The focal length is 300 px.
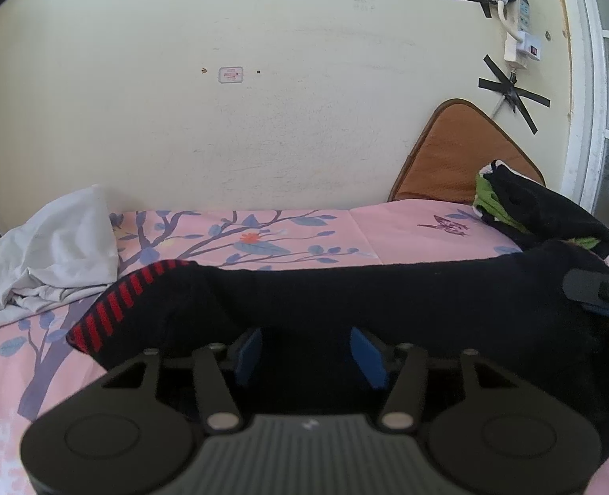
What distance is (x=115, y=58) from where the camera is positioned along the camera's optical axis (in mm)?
309

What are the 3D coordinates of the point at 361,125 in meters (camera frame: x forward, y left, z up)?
(0.421, -0.086, 0.188)

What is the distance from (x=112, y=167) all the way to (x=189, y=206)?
0.489ft

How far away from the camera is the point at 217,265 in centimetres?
30.0

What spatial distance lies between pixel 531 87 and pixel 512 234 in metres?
0.377

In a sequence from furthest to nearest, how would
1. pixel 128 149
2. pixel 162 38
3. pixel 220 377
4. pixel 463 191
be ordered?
pixel 463 191 → pixel 128 149 → pixel 162 38 → pixel 220 377

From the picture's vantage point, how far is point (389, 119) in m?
0.421

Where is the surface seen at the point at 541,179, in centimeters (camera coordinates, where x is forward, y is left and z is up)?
(48.7, -52.2, 15.9)

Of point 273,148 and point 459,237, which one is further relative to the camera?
point 273,148

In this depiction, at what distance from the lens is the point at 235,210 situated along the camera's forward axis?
44.8cm

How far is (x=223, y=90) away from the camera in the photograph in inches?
14.56

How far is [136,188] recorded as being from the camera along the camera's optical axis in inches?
15.97

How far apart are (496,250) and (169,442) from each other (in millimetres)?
383

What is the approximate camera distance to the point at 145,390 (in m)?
0.065

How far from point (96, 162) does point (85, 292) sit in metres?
0.261

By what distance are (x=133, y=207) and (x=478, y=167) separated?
1.921 feet

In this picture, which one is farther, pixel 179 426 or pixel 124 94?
pixel 124 94

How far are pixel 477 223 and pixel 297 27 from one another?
1.289ft

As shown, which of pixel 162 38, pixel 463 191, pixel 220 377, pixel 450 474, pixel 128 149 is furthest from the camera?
pixel 463 191

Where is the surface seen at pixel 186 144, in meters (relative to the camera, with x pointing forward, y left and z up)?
(0.394, 0.174, 0.153)

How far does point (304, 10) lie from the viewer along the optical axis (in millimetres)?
330

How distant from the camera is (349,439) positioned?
51mm

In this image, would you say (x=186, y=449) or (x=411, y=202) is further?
(x=411, y=202)
